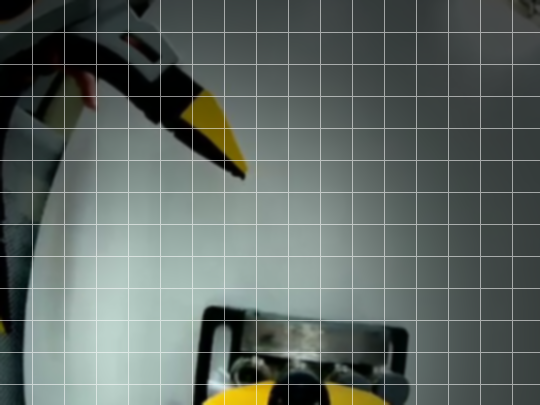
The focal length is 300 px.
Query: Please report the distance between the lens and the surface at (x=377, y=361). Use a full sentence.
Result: Along the camera's viewing axis, the surface at (x=377, y=361) is 131 millimeters out.
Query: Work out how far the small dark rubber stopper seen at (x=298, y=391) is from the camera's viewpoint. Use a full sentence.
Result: In this image, the depth of the small dark rubber stopper seen at (x=298, y=391) is roughly 107 millimeters.
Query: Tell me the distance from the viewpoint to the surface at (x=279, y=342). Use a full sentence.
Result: Seen from the camera, the surface at (x=279, y=342) lies at a depth of 136 millimeters.
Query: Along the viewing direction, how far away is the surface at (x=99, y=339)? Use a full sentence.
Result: From the viewpoint of this photo, the surface at (x=99, y=339) is 173 millimeters away.
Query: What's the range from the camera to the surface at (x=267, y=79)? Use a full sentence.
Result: From where the picture was taken, the surface at (x=267, y=79) is about 258 millimeters away.
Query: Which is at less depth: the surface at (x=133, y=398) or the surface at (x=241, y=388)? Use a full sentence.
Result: Of the surface at (x=133, y=398) and the surface at (x=241, y=388), the camera is closer to the surface at (x=241, y=388).
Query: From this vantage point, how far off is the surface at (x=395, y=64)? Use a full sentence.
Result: From where the picture was taken, the surface at (x=395, y=64) is about 275 millimeters away.
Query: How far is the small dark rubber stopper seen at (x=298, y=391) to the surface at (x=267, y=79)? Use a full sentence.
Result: The straight-line distance between the small dark rubber stopper seen at (x=298, y=391) and the surface at (x=267, y=79) is 244 millimeters.
